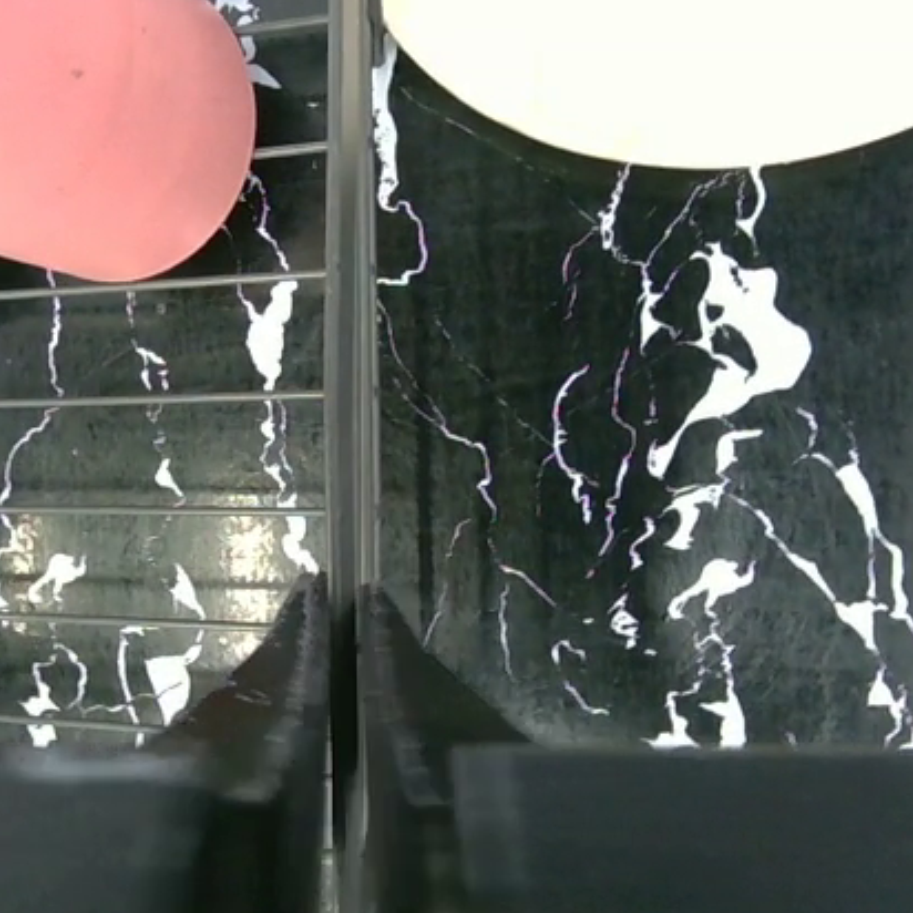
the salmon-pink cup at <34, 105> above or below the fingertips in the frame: above
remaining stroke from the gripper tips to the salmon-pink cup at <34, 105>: 63 mm
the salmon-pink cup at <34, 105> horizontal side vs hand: left
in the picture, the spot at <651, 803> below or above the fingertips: below
